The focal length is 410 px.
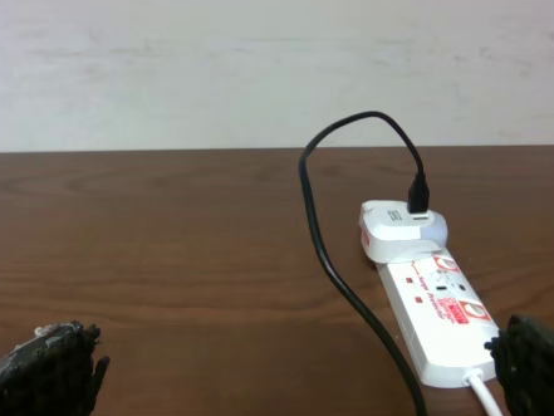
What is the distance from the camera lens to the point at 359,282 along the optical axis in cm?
35.8

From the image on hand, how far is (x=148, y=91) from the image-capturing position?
1.891 ft

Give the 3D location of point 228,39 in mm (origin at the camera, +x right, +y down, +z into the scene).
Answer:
(-65, -224, 544)

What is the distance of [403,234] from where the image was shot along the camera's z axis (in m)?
0.34

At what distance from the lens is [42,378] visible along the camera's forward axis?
0.07 metres

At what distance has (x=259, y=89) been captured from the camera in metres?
0.58

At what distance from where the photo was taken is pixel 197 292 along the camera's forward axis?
0.35 metres

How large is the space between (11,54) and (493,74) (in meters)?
0.66

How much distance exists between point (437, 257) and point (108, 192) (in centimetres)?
38.8

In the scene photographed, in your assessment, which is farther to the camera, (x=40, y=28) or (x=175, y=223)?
(x=40, y=28)

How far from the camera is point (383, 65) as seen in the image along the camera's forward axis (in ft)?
1.86

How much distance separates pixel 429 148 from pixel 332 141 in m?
0.15

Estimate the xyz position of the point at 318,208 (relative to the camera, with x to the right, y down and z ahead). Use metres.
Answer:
(0.048, 0.000, 0.468)

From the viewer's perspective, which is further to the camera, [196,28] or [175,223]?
[196,28]

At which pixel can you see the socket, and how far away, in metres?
[436, 316], 0.293 metres

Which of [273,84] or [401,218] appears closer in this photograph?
[401,218]

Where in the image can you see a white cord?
(491, 407)

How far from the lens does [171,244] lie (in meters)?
0.41

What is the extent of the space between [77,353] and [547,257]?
1.421 feet
